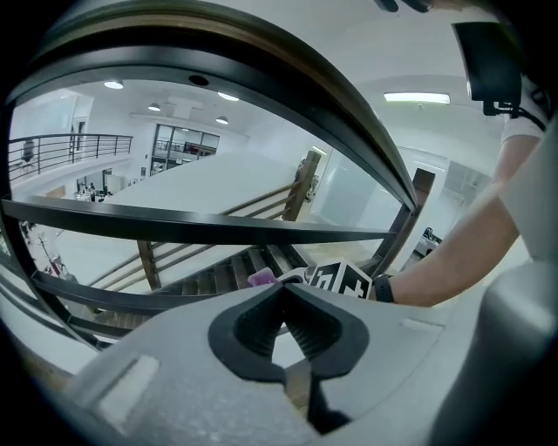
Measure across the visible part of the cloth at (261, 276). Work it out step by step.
Actual size: about 5.3 cm
Edges: (247, 279), (273, 275)
Size in pixels = sqrt((273 - 247)^2 + (279 - 275)^2) = 26 px
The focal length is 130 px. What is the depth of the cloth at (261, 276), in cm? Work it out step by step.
Distance from the camera = focal length * actual size / size in pixels = 130 * 5.3 / 26 = 26.5 cm
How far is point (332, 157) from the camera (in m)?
3.187
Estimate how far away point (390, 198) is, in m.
2.251
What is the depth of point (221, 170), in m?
1.398
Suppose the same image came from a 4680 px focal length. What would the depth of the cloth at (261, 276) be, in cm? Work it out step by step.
Distance from the camera = focal length * actual size / size in pixels = 4680 * 5.3 / 26 = 954.0 cm
